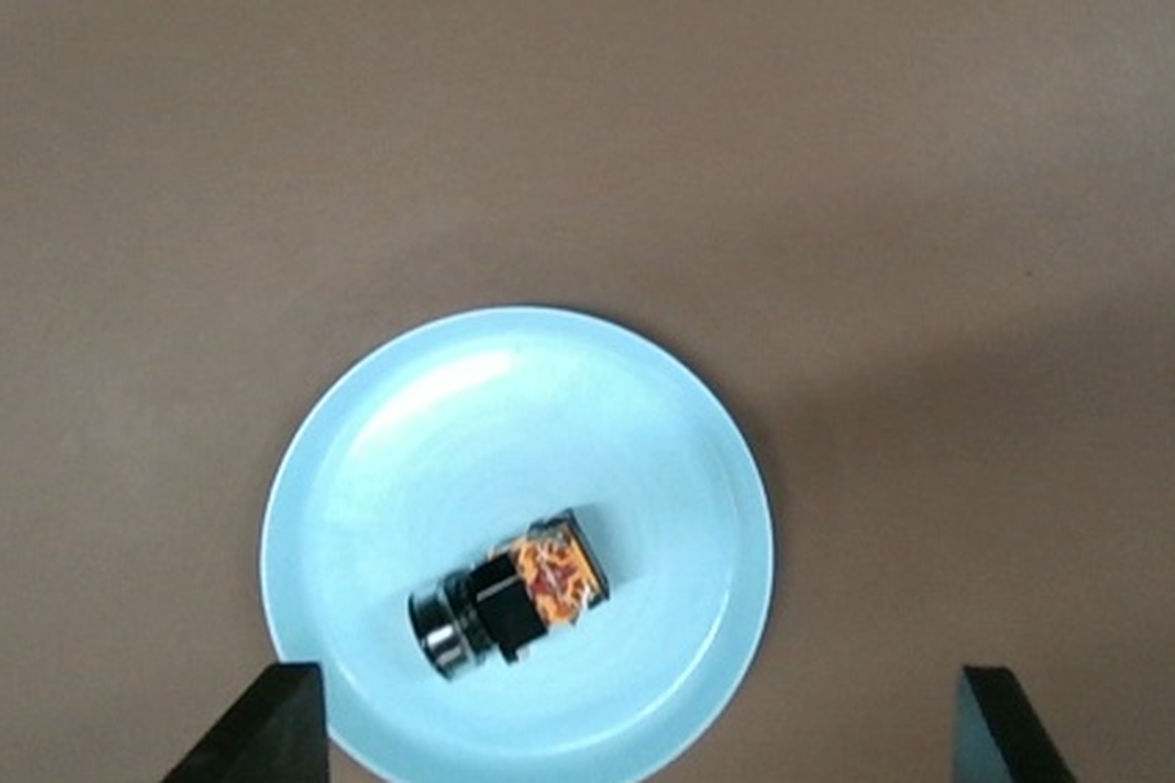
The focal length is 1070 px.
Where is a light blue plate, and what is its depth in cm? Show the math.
Position in the image: (489, 420)
Edge pixels: (263, 561), (770, 561)
Size in pixels = 770 - 263 = 507 px
True size ≈ 18.5 cm
Distance from the camera = focal length × true size / size in pixels = 1070 × 18.5 / 507 = 39.0 cm
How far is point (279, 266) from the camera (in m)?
0.398
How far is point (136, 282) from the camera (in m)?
0.394
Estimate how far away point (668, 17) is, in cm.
40.8
